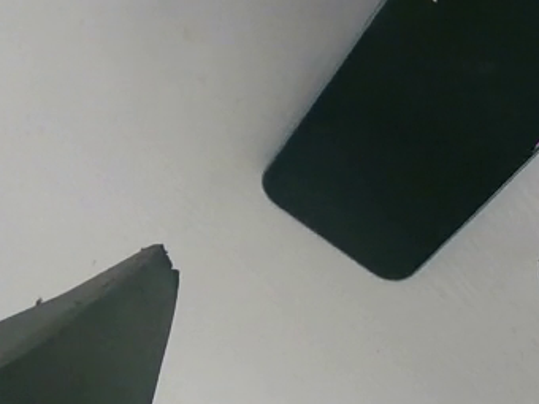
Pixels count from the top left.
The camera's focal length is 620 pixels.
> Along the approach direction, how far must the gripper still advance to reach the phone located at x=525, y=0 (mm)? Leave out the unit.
79
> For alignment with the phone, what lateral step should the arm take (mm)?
50 right
